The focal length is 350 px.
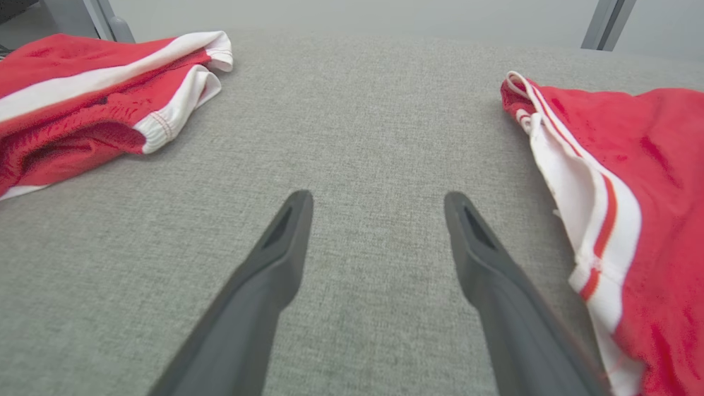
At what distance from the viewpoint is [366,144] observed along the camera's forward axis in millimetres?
208

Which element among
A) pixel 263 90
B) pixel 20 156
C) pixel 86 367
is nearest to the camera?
pixel 86 367

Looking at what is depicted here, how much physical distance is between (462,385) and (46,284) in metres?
0.181

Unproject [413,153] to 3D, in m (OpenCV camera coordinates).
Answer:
(0.036, -0.026, 0.198)

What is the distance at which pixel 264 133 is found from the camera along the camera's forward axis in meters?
0.224

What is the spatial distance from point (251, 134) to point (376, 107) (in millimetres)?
84

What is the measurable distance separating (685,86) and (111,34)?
1.148 meters

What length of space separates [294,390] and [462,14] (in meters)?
0.639

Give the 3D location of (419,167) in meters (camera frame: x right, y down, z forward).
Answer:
(0.038, -0.017, 0.190)

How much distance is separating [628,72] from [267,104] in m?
0.300

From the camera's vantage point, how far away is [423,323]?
0.441ft

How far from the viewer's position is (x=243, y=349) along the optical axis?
0.218 ft

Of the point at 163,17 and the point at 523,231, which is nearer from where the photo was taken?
the point at 523,231

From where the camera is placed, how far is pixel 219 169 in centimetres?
20.4

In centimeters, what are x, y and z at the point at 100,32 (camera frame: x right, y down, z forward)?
(-64.4, -42.5, 91.2)

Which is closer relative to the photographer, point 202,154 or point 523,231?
point 523,231

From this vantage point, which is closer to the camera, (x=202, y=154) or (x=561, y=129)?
(x=561, y=129)

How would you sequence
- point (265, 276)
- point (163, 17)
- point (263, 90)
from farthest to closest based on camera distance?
point (163, 17) → point (263, 90) → point (265, 276)

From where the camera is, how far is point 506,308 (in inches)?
2.64

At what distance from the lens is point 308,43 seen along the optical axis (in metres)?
0.340

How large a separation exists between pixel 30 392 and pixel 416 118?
0.221 meters

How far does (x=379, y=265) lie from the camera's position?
0.500 ft

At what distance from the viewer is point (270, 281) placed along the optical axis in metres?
0.077
